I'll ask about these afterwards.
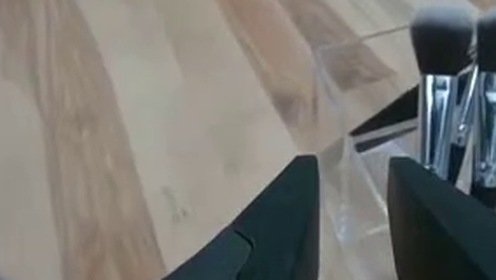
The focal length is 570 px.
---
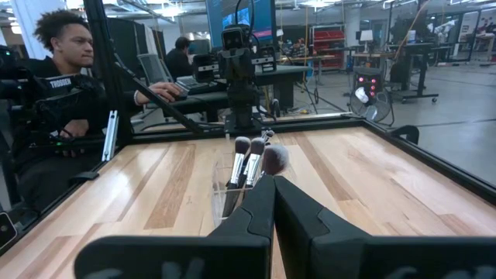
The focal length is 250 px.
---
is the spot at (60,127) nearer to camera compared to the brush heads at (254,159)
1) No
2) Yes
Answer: 1)
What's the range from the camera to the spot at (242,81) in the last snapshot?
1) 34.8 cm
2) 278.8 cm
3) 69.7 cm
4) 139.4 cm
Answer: 3)
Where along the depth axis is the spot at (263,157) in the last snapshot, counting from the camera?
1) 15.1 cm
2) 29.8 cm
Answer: 2)
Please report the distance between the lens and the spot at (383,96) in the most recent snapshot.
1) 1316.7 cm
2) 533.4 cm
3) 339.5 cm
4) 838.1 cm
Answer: 3)
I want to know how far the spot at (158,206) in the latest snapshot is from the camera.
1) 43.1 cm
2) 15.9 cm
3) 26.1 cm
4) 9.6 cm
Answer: 1)
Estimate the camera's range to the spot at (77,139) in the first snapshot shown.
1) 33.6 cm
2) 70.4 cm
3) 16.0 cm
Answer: 1)
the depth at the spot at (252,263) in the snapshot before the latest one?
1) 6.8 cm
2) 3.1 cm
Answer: 1)
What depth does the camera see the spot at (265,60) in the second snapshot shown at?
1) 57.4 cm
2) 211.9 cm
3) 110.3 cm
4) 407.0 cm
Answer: 1)
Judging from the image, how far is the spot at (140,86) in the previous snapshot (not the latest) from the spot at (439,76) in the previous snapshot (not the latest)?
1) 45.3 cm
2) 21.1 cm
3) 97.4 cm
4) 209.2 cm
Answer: 2)
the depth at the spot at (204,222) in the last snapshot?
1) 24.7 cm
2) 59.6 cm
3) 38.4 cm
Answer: 3)
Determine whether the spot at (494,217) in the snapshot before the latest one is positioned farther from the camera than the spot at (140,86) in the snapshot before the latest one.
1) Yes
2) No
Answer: 2)
